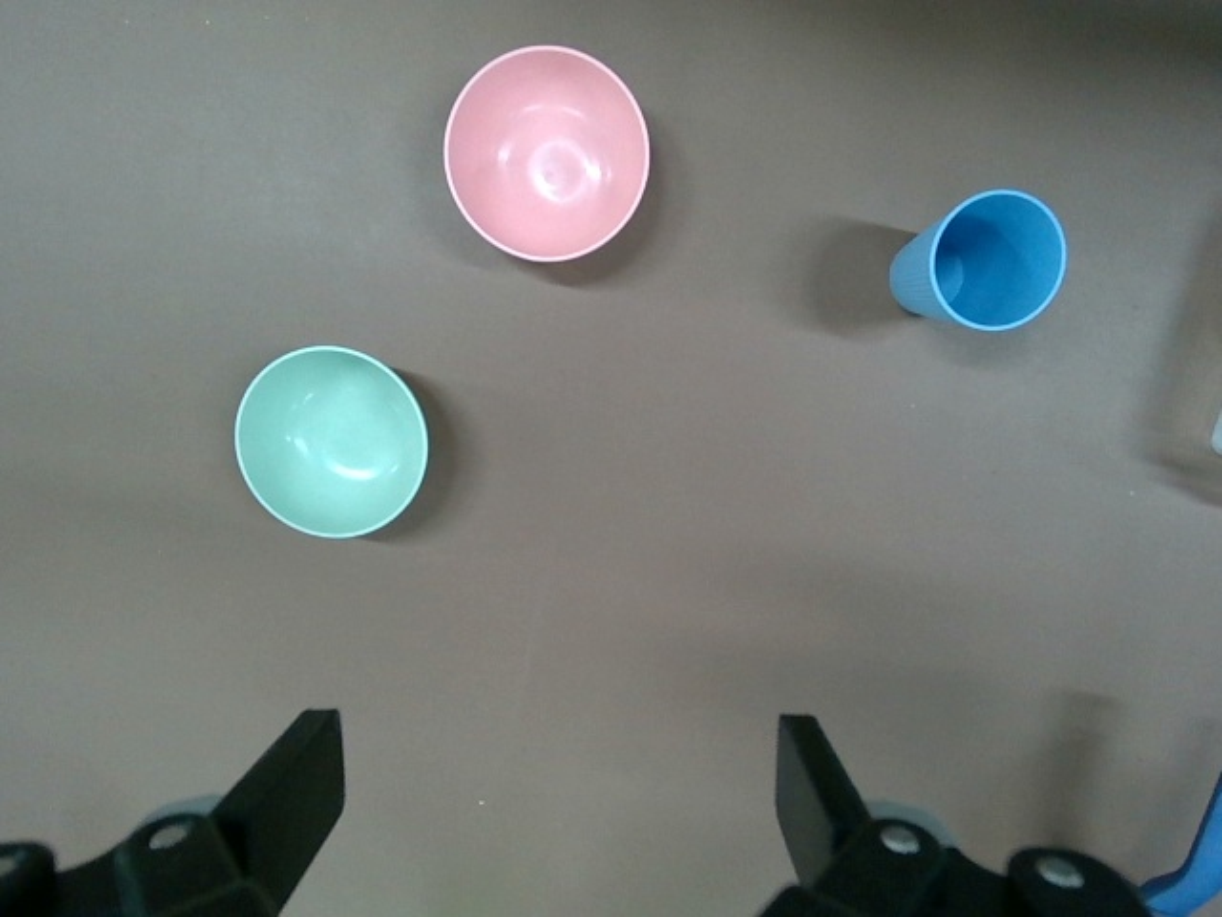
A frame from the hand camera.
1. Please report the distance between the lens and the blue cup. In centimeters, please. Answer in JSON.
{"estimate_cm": 51}
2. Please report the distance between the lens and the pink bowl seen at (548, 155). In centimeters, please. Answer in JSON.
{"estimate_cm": 52}
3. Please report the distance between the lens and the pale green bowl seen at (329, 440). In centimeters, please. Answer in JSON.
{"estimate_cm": 56}
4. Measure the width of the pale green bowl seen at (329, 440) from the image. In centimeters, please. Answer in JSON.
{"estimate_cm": 13}
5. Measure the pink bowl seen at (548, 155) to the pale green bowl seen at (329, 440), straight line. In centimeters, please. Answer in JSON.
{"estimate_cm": 26}
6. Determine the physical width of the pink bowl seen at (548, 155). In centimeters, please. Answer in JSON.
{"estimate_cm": 13}
